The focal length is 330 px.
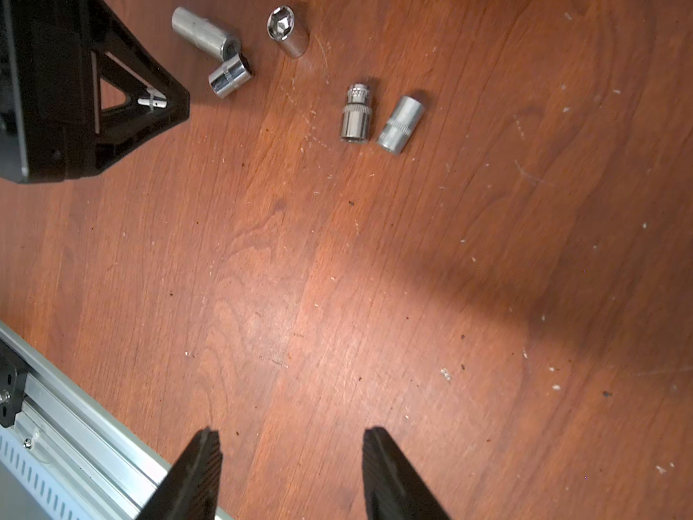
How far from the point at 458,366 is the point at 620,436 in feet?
0.220

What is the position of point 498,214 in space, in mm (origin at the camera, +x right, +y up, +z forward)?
(70, 20, 172)

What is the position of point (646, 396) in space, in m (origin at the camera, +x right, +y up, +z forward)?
(0.124, -0.054, 0.161)

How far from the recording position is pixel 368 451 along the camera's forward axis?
0.094m

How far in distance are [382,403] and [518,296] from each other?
3.41 inches

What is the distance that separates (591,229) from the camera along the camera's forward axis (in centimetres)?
16.3

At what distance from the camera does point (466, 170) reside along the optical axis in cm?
17.4

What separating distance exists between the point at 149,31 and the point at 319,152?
6.28 inches

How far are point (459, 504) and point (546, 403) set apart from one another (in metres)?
0.068

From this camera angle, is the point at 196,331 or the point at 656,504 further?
the point at 196,331

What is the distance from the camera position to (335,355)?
19.7 centimetres

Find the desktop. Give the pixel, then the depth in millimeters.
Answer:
[297, 303], 203 millimeters

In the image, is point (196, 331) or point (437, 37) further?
point (196, 331)

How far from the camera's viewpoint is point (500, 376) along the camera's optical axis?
0.575 feet

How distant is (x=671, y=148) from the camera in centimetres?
15.5

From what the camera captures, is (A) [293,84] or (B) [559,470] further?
(A) [293,84]

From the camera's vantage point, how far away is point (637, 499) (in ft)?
0.539

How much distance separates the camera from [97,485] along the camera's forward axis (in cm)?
26.0
